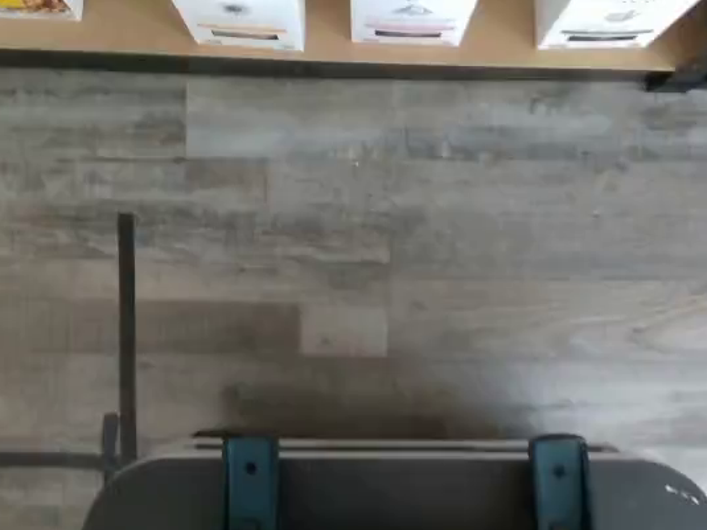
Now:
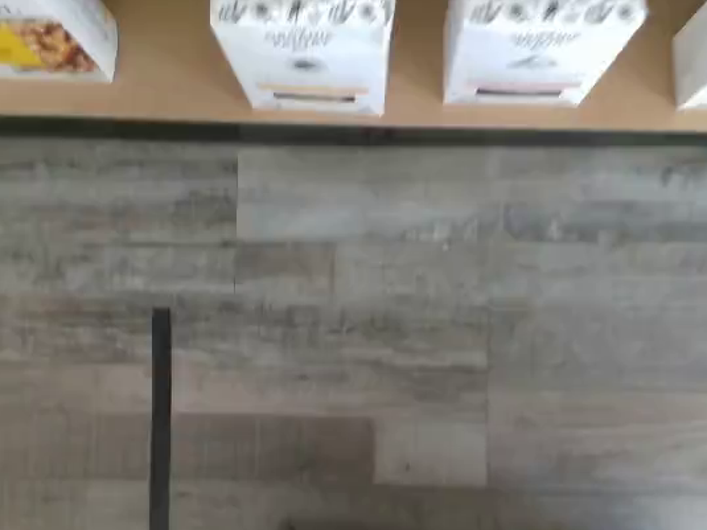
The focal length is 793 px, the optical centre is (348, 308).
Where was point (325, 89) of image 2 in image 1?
[253, 29]
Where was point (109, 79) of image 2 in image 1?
[77, 19]
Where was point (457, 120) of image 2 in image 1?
[363, 57]
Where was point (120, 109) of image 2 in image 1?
[87, 45]
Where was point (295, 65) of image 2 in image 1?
[227, 9]
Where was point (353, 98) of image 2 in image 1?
[276, 37]
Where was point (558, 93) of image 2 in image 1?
[438, 35]
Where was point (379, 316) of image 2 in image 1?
[304, 220]
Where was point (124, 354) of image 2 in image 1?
[95, 251]
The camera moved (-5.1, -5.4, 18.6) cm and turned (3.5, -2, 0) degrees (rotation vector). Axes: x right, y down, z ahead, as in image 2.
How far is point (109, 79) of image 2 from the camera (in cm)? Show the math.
Same point in image 1: (77, 19)
Lens distortion: small
Corrected for the turn = (77, 19) rotated by (-3.5, 2, 0) degrees = (113, 76)
Shift in x = 113 - 109 = 4 px, too small to triangulate
Depth ~ 72.5 cm
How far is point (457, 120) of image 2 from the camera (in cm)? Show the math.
Same point in image 1: (363, 57)
Lens distortion: small
Corrected for the turn = (363, 57) rotated by (-3.5, 2, 0) degrees = (390, 109)
Shift in x = 390 - 457 = -67 px
Pixels from centre = 390 - 348 = 42 px
Depth = (focal length * move right - pixels from centre * move ahead) / shift = (793 * (-5.1) - 42 * 18.6) / (-67) = (-4044.3 - 781.2) / (-67) = -4825.5 / (-67) = 72.0 cm
